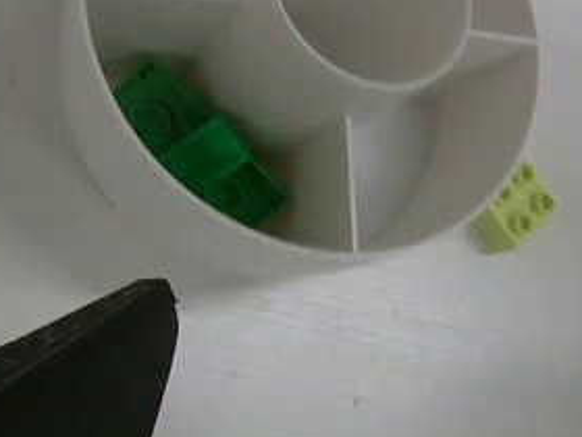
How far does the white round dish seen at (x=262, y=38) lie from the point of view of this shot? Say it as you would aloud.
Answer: twenty-three centimetres
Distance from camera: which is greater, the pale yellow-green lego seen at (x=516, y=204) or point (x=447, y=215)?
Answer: the pale yellow-green lego seen at (x=516, y=204)
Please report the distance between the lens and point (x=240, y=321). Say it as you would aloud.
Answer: thirty-two centimetres
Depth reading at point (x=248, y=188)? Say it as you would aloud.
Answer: twenty-eight centimetres
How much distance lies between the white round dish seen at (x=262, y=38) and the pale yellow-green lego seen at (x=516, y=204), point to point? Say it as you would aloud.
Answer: seventeen centimetres
